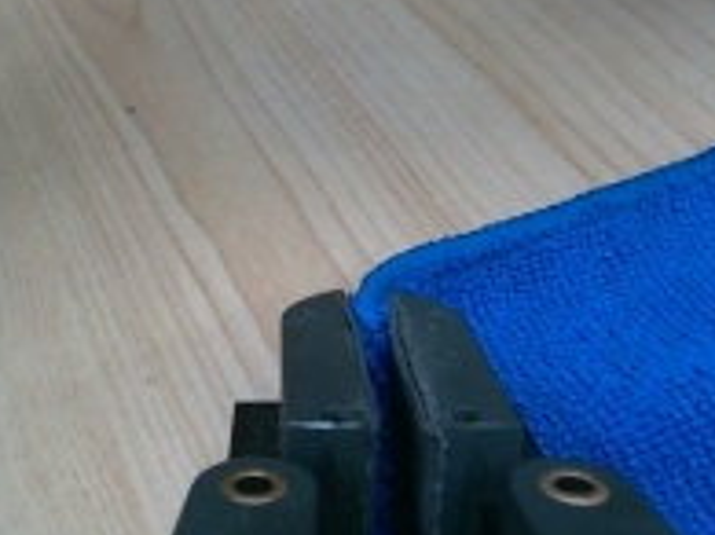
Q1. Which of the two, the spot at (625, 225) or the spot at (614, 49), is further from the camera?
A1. In this photo, of the spot at (625, 225) and the spot at (614, 49), the more distant one is the spot at (614, 49).

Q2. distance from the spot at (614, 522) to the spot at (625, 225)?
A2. A straight line from the spot at (614, 522) to the spot at (625, 225) would be 7.8 cm long.

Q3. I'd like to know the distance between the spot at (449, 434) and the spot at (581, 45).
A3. The Euclidean distance from the spot at (449, 434) to the spot at (581, 45) measures 12.3 cm.

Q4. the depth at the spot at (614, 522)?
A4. From the viewpoint of this photo, the spot at (614, 522) is 6.6 cm away.

